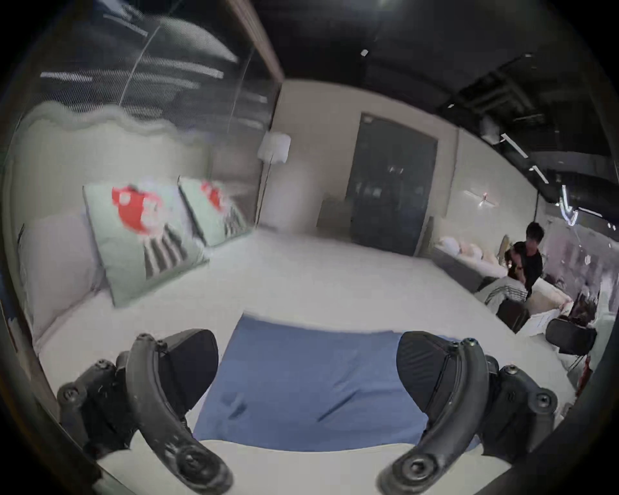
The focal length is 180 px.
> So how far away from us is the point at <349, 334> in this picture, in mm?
440 mm
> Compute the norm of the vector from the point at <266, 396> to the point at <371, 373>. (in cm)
22.0 cm
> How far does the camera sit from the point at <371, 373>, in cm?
31.8 cm
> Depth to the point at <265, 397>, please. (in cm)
23.9 cm
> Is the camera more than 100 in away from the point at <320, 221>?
Nope
